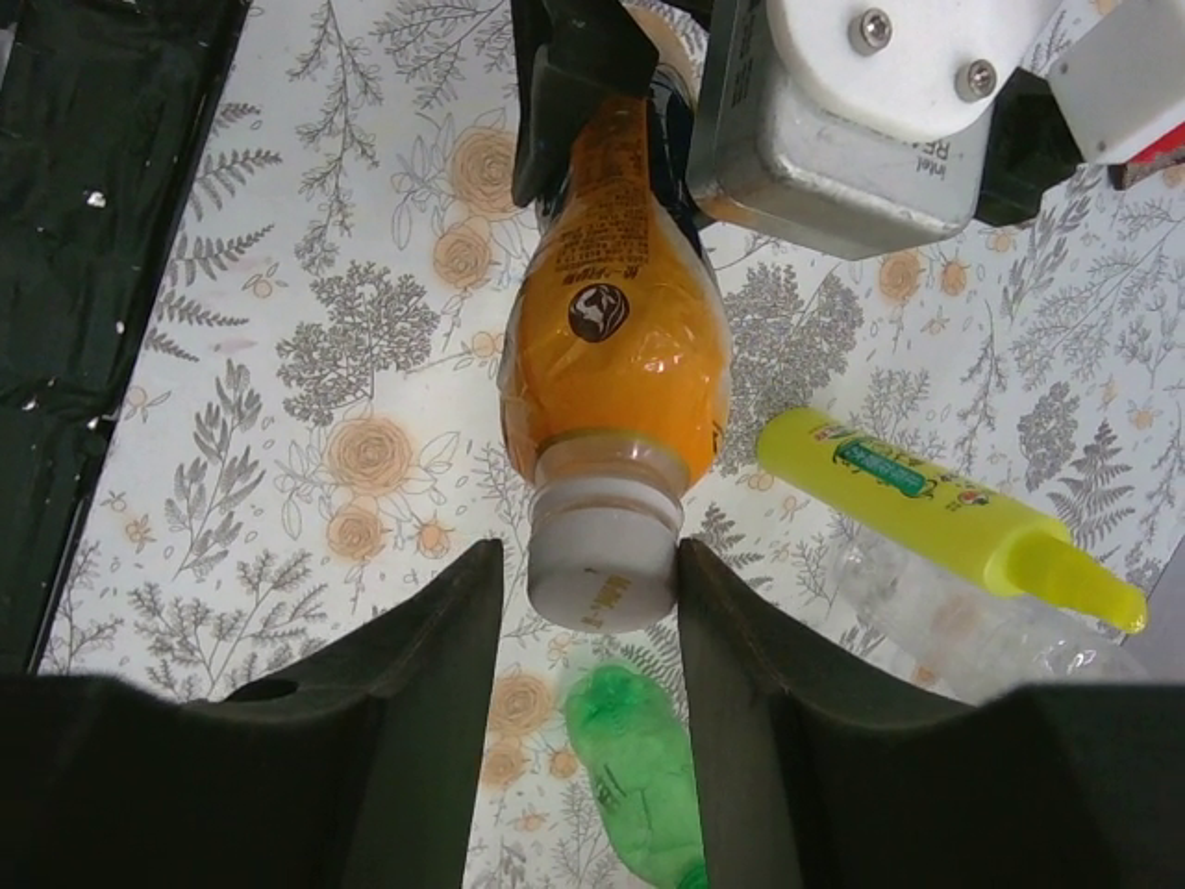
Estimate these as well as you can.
In pixel coordinates, is x of the slim yellow bottle at pixel [926, 502] minus x of the orange bottle at pixel [611, 352] positive or negative? -> positive
If this photo were printed on clear film and viewed from the back, would the green bottle at pixel [639, 786] be on the left or right of the slim yellow bottle at pixel [926, 502]? -> right
First claim: the orange bottle at pixel [611, 352] is nearer the camera than the slim yellow bottle at pixel [926, 502]. Second claim: the slim yellow bottle at pixel [926, 502] is nearer the camera than the orange bottle at pixel [611, 352]. Which is false, the second claim or the first claim? -> the second claim
